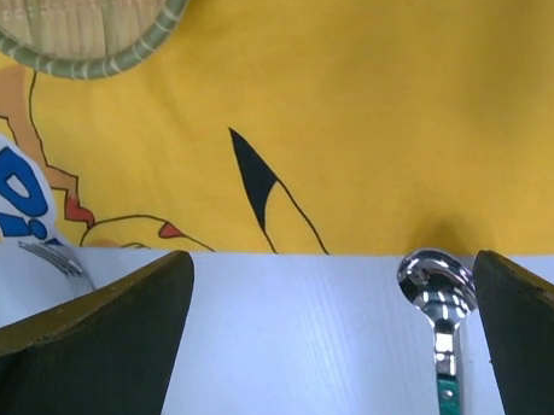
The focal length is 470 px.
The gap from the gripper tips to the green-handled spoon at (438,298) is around 10cm.
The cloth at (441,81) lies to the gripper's right.
